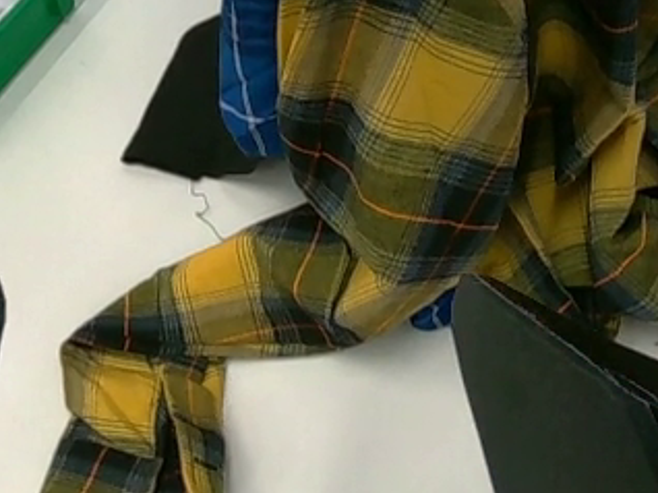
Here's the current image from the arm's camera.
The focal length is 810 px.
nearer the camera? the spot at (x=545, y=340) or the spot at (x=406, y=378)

spot at (x=545, y=340)

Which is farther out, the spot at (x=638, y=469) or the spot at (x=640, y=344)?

spot at (x=640, y=344)

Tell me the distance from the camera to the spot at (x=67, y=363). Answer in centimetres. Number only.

51.1

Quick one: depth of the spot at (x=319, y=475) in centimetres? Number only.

49.8

